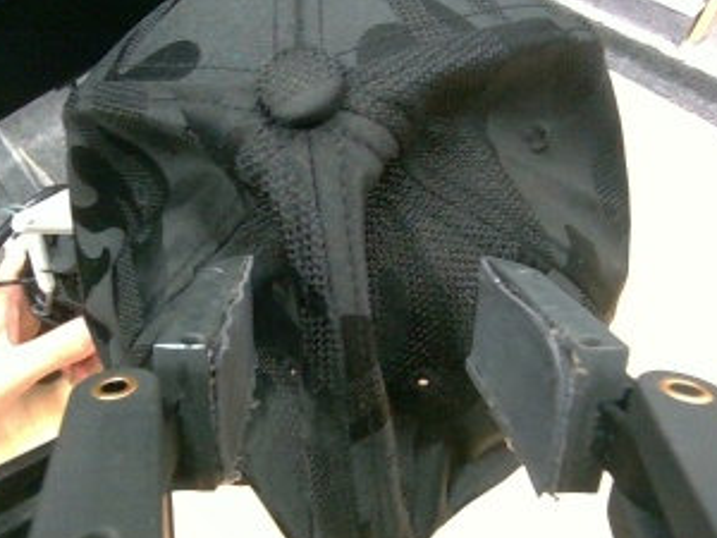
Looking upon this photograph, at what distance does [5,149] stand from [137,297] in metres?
1.56

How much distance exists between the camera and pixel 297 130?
10.7 cm

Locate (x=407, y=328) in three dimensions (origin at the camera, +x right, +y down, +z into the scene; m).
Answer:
(0.012, 0.015, 0.131)

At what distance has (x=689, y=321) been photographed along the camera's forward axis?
1.195ft

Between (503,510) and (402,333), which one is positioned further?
(503,510)

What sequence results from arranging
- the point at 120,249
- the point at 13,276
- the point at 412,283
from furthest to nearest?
the point at 13,276 > the point at 120,249 > the point at 412,283

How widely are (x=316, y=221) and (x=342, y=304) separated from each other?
18 mm

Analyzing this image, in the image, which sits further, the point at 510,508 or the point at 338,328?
the point at 510,508

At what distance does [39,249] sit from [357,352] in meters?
0.25

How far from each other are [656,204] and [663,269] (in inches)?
2.26

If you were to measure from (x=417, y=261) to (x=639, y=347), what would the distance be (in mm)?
292

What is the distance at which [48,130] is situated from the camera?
138.2 cm

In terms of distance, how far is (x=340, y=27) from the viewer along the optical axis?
13.0 cm

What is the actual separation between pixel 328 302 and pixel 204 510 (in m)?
0.27

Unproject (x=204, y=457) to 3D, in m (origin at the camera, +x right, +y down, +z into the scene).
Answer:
(-0.023, 0.028, 0.076)

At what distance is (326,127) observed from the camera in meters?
0.11

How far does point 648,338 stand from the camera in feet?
1.18

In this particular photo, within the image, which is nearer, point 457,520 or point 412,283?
point 412,283

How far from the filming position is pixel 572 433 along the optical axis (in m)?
0.08

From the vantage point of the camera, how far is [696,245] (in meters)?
0.39

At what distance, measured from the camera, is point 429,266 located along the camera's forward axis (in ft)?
0.42

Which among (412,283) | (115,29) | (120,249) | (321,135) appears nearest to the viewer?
(321,135)

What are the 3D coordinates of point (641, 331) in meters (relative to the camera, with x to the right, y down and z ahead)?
(0.189, 0.042, 0.363)
